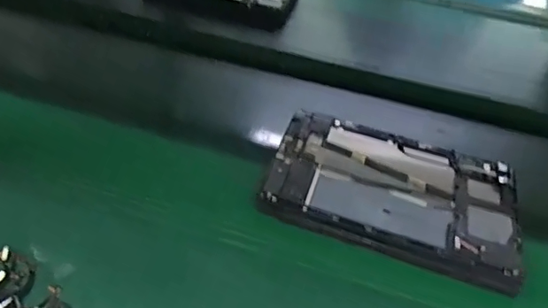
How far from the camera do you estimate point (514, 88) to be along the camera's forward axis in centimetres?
131.8

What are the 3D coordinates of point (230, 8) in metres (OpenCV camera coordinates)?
(-0.076, -0.256, 0.869)

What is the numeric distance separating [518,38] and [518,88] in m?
0.129

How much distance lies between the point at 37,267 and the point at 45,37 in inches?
16.46

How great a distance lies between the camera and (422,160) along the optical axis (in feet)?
1.821

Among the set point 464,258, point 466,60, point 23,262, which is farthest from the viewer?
point 466,60

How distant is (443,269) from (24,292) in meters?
0.353

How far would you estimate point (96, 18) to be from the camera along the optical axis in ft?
2.646

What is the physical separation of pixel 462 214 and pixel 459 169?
68 mm

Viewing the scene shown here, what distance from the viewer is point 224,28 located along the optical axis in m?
0.929

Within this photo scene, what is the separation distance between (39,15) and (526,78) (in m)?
1.146

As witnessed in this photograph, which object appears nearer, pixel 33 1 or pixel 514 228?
pixel 514 228

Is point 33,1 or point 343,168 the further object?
point 33,1

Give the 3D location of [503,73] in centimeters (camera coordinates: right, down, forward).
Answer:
(58.7, -20.8, 132.1)

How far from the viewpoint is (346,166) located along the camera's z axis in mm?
531

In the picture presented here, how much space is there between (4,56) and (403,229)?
0.540m

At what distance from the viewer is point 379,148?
0.561m

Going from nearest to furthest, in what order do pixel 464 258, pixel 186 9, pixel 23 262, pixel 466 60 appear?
pixel 23 262, pixel 464 258, pixel 186 9, pixel 466 60

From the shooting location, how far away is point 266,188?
48.7cm

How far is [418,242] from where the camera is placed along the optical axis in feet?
1.541

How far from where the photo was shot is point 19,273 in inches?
16.14

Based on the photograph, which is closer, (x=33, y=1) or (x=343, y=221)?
(x=343, y=221)

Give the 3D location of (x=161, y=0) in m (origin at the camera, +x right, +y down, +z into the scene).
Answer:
(-0.194, -0.266, 0.847)
